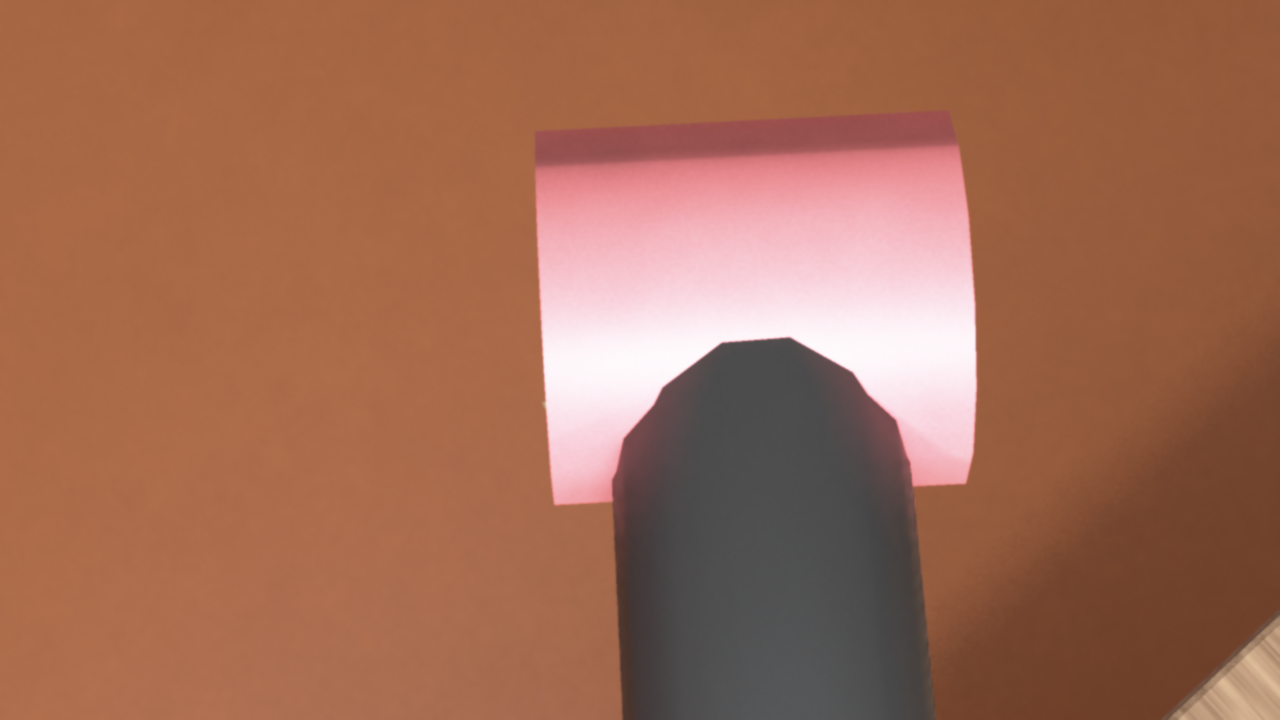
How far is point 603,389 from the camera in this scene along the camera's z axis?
61.3cm

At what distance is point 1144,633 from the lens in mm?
1862

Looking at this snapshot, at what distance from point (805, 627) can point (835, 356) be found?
0.192 ft

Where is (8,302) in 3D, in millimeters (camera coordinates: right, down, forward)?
(-373, -34, 1898)

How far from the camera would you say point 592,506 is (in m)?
1.876

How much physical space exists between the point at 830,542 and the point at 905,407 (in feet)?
0.127

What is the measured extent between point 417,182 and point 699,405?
1.317 m

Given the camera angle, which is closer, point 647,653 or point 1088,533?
point 647,653

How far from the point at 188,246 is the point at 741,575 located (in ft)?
4.436

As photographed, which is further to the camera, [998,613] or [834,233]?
[998,613]

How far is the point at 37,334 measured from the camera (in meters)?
1.895

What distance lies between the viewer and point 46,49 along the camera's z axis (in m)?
1.926

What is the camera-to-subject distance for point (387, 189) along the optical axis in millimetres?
1910

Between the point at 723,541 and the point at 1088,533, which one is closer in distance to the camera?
the point at 723,541

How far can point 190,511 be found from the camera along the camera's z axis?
1875mm

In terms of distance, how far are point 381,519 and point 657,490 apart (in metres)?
1.280

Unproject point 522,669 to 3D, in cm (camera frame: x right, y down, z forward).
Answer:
(-6.8, 17.9, 185.9)

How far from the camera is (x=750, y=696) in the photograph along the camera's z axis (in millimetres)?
575

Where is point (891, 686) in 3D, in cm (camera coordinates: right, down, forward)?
(4.6, 5.9, 58.4)

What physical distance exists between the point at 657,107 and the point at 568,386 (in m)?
1.316

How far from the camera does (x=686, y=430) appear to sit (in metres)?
0.606
